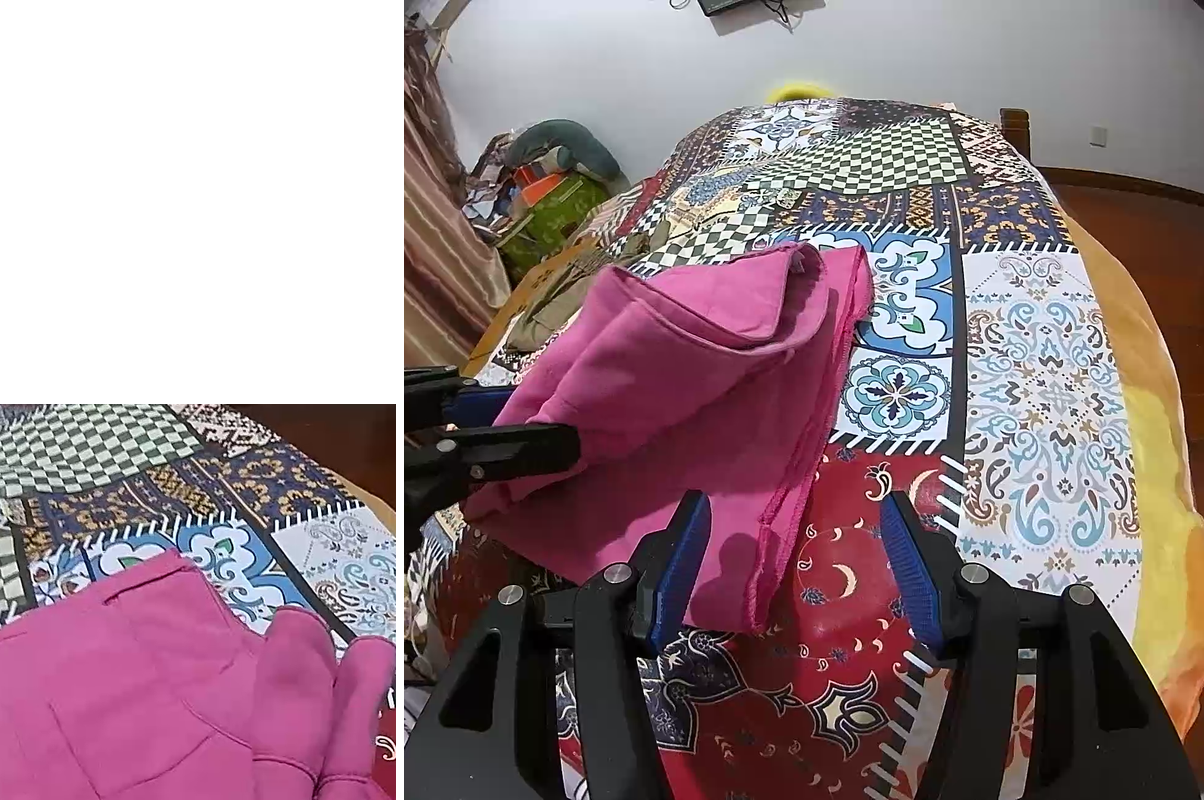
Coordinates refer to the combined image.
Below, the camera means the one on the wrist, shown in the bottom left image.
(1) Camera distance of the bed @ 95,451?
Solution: 48 cm.
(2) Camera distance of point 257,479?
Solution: 41 cm.
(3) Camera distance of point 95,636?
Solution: 21 cm.
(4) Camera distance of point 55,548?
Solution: 34 cm.
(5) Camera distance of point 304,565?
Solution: 34 cm.
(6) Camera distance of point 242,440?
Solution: 48 cm.
